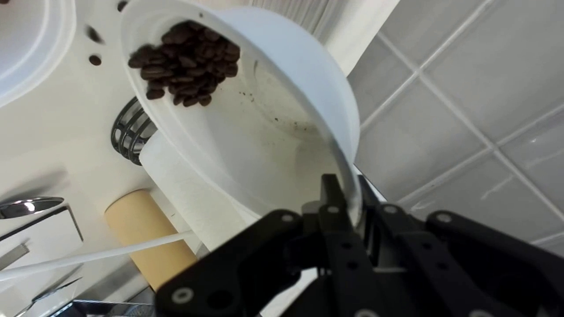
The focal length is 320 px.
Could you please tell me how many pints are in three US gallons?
There are 24 US pints in three US gallons.

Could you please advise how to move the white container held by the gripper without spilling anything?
Slowly, with a steady grip

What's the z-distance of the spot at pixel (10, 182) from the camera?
37.9 centimeters.

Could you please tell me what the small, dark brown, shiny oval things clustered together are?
Coffee beans

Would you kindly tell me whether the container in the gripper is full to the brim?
No, it is mostly empty.

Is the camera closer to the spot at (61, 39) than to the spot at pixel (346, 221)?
No.

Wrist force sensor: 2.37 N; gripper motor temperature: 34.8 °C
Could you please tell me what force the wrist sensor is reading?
2.37 N

